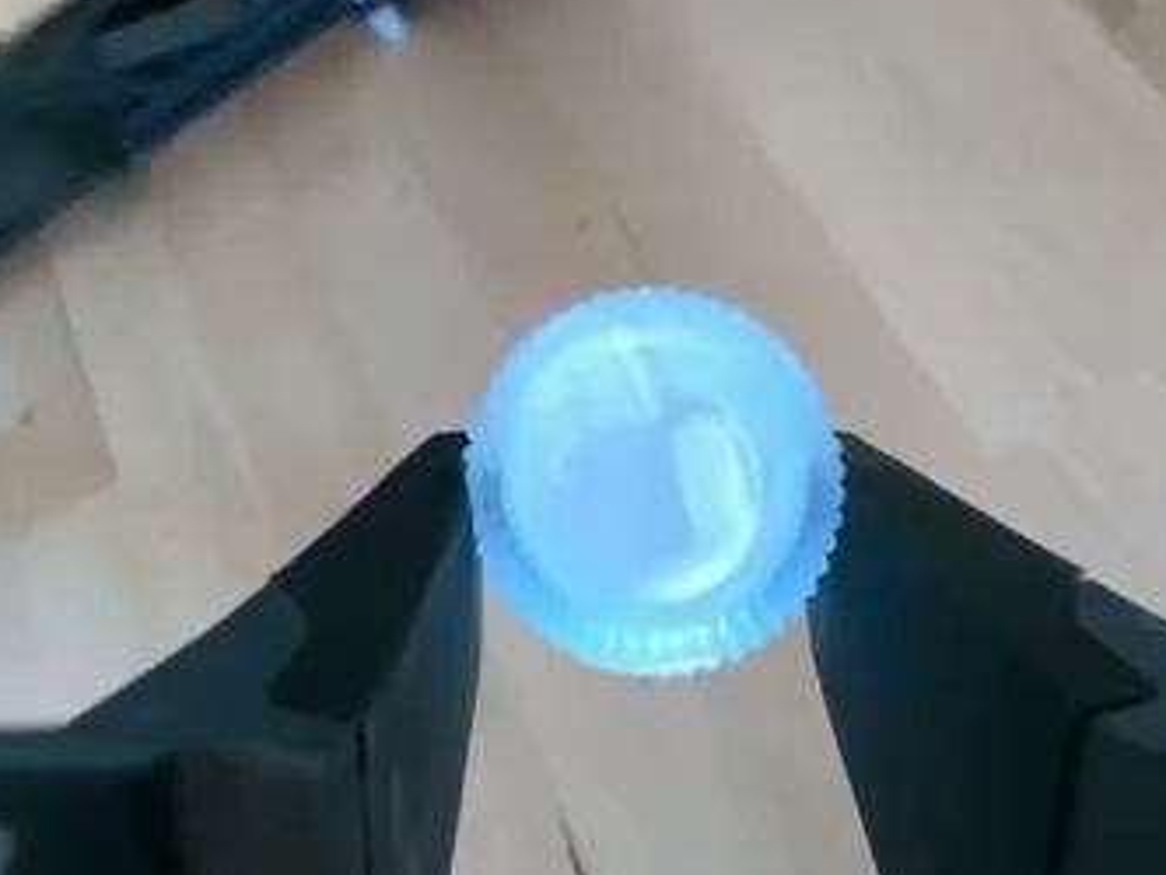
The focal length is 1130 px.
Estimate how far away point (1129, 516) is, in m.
0.270
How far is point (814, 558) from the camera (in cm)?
8.7
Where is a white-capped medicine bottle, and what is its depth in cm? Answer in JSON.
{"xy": [646, 488], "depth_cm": 8.8}
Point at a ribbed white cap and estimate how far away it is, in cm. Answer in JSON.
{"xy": [800, 523], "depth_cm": 8.7}
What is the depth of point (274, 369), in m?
0.372
